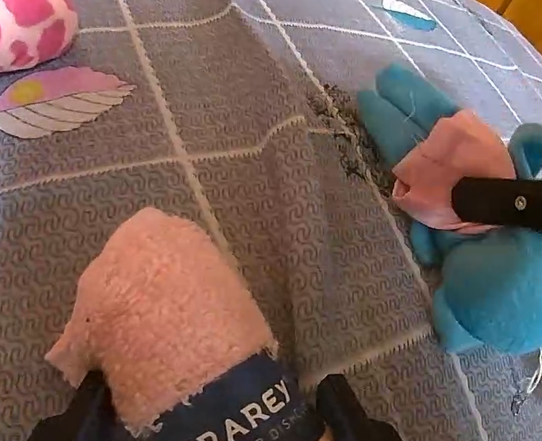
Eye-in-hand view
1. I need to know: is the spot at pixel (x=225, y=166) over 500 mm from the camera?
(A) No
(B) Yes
(A)
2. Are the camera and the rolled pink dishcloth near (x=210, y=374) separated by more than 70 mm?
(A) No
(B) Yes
(B)
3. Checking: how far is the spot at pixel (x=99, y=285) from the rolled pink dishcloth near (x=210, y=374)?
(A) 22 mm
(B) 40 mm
(B)
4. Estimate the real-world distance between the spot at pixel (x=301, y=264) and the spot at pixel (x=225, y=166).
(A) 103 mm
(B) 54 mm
(B)
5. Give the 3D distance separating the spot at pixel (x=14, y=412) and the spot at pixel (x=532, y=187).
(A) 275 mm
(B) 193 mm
(B)
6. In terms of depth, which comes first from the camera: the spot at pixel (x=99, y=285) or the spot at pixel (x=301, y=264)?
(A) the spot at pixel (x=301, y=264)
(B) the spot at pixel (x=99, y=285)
(B)
